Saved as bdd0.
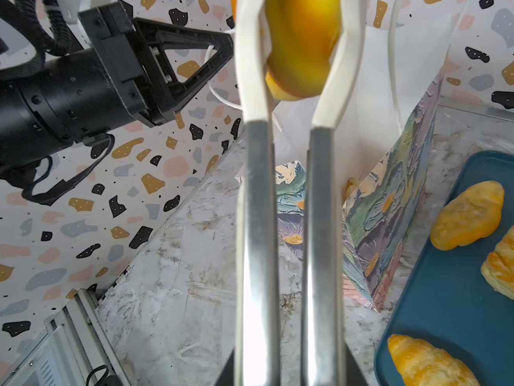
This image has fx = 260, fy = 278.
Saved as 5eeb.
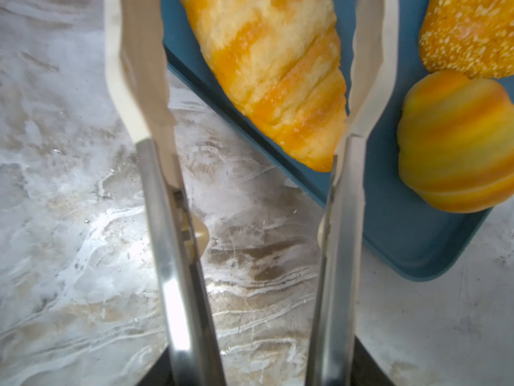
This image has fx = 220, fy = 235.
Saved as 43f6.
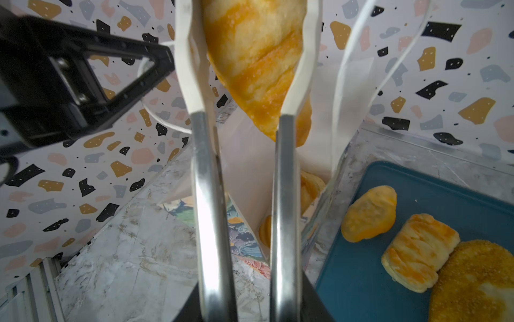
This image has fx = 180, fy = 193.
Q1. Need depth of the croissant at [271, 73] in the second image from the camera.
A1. 3.7 in.

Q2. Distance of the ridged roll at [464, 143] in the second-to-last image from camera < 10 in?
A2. Yes.

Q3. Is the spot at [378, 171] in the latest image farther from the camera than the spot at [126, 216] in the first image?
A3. No.

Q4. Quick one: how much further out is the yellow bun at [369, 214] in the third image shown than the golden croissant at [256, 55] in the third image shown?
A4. 8.1 in.

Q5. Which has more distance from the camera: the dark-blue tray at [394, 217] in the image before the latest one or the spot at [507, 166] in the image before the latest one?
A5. The dark-blue tray at [394, 217] in the image before the latest one.

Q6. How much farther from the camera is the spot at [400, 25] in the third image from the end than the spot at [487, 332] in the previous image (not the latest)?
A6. 11.2 in.

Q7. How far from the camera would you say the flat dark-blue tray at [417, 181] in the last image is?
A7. 14.2 in.

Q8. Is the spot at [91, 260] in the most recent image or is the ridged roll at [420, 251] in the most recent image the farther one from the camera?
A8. The spot at [91, 260] in the most recent image.

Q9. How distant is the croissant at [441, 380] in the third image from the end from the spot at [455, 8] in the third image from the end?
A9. 19.9 in.

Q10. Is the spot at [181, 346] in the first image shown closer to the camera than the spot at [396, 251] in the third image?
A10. No.

